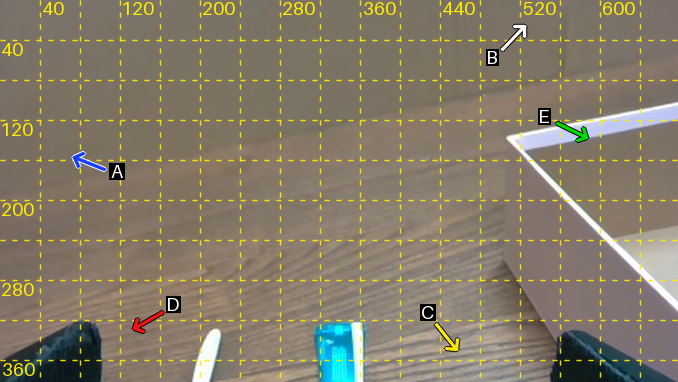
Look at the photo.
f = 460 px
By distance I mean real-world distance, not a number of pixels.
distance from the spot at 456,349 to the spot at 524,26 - 17.8 inches
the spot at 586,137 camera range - 11.8 inches
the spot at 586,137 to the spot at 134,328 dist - 13.7 inches
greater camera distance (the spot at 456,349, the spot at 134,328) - the spot at 134,328
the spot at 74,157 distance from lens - 22.8 inches
